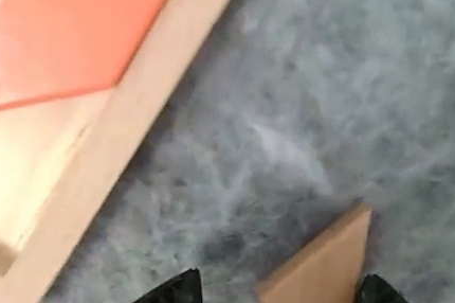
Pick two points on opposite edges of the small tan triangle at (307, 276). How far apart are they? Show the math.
Real span ≈ 2.1 cm
Edges: (275, 271), (357, 286)
Span in pixels = √((357 − 275)² + (286 − 271)²) = 83 px
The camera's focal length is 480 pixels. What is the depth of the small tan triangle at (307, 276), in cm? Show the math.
Depth = focal length × real span / span in pixels = 480 × 2.1 / 83 = 12.1 cm
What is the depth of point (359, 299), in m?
0.117
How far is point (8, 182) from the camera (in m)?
0.114
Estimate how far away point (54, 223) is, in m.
0.112
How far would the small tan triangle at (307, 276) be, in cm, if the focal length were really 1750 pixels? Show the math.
Depth = focal length × real span / span in pixels = 1750 × 2.1 / 83 = 44.3 cm
